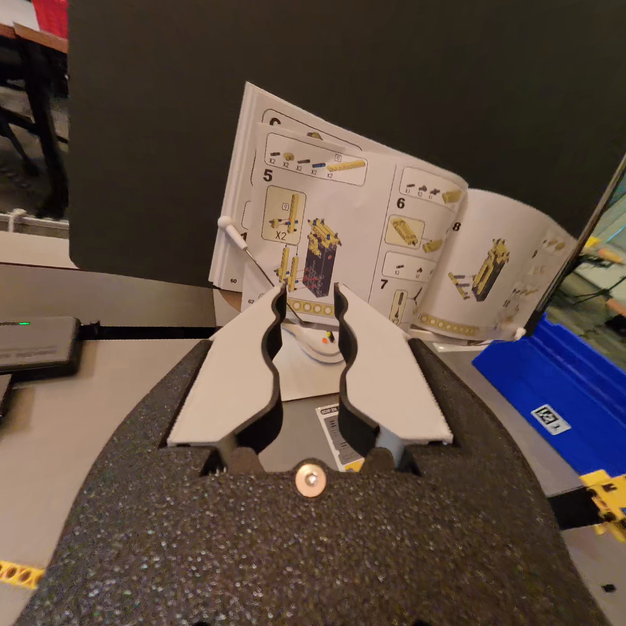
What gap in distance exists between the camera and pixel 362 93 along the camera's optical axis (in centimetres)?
15.7

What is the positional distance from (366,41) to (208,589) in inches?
8.90

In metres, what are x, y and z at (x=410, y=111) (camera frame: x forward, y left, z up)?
(0.171, -0.063, 0.131)

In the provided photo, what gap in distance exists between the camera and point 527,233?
0.808 feet

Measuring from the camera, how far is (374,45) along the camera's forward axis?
0.489 feet

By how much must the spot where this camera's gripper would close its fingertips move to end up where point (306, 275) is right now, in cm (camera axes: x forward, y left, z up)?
(3.6, 0.5, 1.3)

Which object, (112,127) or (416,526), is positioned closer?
(416,526)

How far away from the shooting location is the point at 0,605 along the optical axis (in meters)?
0.151

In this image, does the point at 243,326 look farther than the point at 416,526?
Yes

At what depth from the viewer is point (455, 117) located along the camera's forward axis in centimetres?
18.6

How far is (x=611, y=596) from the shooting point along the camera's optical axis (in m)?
0.284

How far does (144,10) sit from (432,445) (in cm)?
20.8

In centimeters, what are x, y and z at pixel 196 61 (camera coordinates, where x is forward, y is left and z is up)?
(13.1, 5.8, 12.6)

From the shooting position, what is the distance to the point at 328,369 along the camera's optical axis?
36.2 cm

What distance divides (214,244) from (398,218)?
0.133 metres

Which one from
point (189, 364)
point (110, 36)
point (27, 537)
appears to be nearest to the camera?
point (189, 364)

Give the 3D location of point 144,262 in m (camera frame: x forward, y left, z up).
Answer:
(0.159, 0.102, 0.030)

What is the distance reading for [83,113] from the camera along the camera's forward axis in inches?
4.96

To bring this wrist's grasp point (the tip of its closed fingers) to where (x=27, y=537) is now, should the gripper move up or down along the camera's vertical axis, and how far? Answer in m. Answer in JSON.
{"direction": "down", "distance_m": 0.161}

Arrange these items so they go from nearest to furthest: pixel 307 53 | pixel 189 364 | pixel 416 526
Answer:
pixel 416 526 → pixel 189 364 → pixel 307 53

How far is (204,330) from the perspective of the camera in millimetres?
345

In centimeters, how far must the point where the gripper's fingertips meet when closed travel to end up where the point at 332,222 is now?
5.7

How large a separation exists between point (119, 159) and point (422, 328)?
10.31 inches

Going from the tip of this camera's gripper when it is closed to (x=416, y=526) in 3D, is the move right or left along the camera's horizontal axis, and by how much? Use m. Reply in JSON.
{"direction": "right", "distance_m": 0.018}

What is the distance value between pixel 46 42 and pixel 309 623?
5.095ft

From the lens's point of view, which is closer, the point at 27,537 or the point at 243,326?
the point at 243,326

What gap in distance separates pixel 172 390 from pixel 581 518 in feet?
1.167
